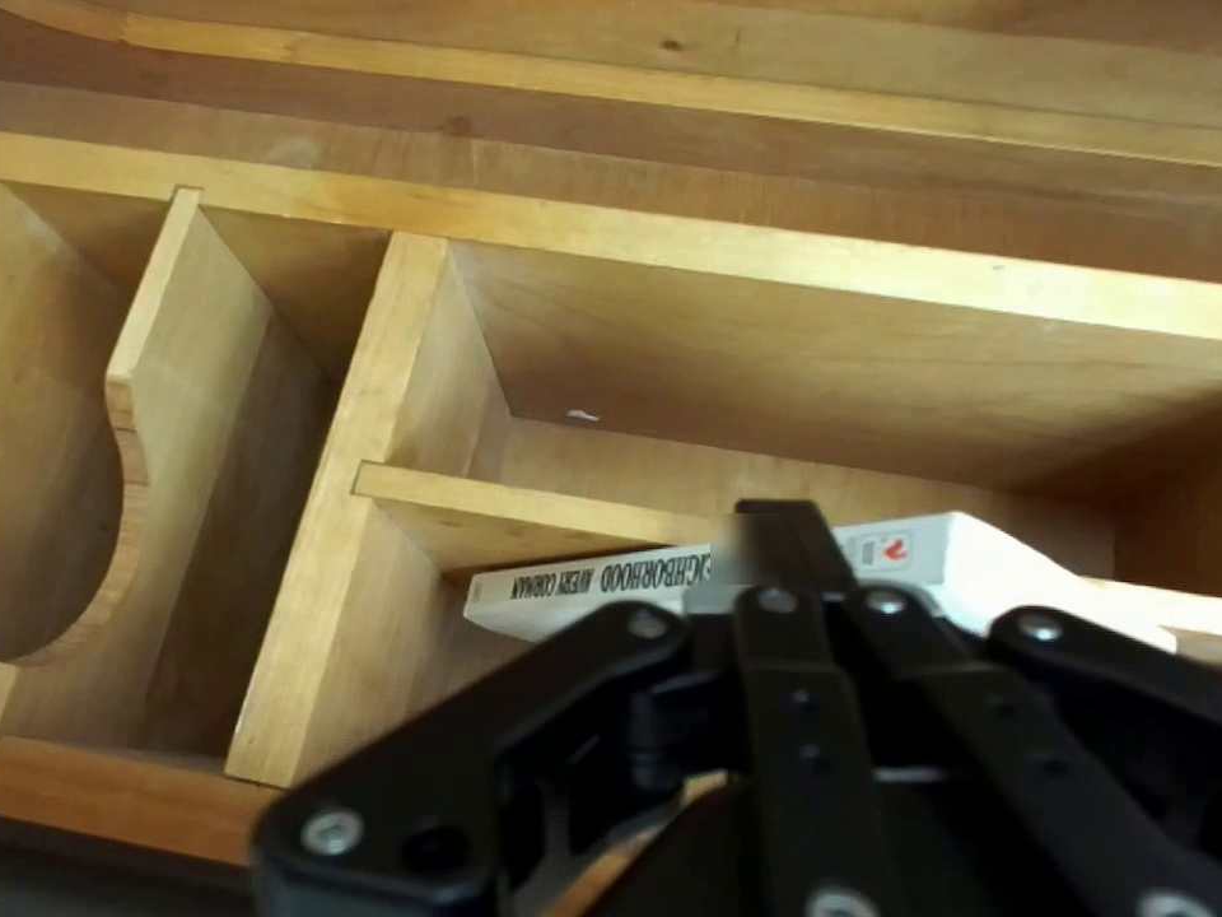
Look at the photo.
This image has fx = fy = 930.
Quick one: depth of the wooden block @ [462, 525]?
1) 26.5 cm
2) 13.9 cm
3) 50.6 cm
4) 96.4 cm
1
